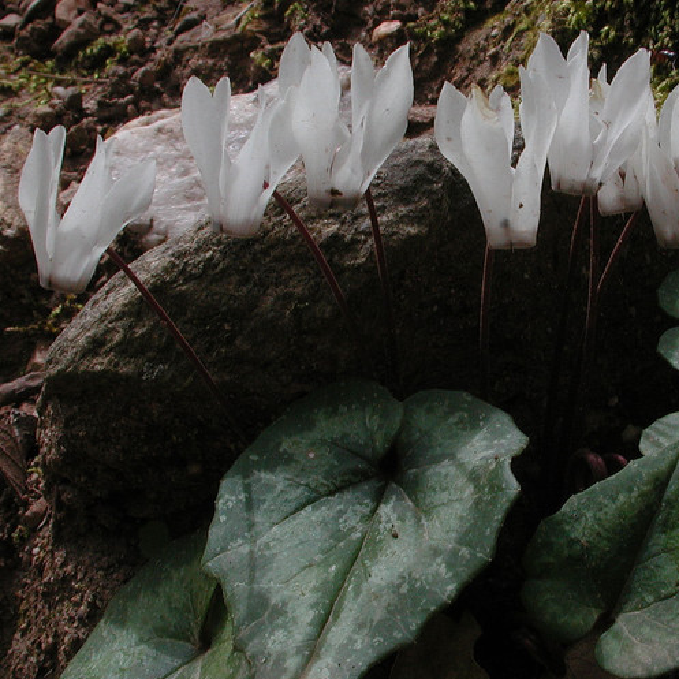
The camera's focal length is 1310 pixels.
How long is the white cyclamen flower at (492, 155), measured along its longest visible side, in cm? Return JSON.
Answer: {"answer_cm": 2.0}
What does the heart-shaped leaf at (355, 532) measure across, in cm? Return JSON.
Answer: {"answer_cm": 4.3}
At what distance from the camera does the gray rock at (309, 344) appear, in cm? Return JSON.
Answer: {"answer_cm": 19.6}
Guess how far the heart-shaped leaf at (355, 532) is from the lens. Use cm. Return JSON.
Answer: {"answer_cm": 16.8}
